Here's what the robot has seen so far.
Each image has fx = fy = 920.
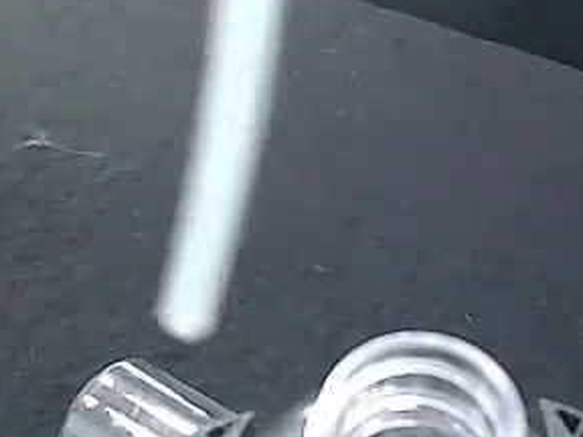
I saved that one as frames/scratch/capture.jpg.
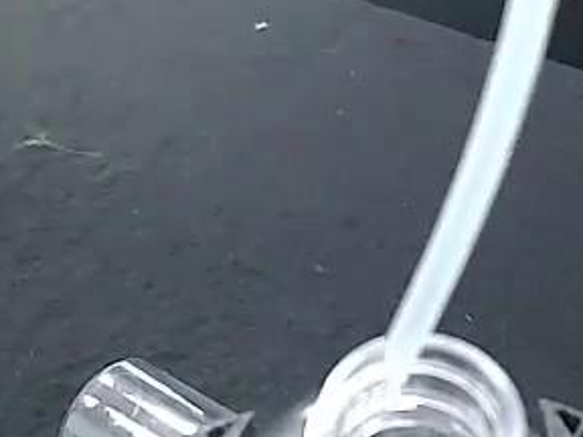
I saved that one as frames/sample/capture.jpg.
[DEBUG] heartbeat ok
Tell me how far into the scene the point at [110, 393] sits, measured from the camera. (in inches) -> About 11.2 inches.
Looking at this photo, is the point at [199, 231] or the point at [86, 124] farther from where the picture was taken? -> The point at [86, 124].
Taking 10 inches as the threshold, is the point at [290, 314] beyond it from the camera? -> Yes.
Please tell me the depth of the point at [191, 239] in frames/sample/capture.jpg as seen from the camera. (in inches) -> About 14.9 inches.
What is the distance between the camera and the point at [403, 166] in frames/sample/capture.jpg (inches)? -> About 15.9 inches.
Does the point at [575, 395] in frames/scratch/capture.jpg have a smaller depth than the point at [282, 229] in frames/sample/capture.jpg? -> Yes.
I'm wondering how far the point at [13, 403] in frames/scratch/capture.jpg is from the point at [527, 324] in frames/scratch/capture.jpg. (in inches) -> About 7.2 inches.
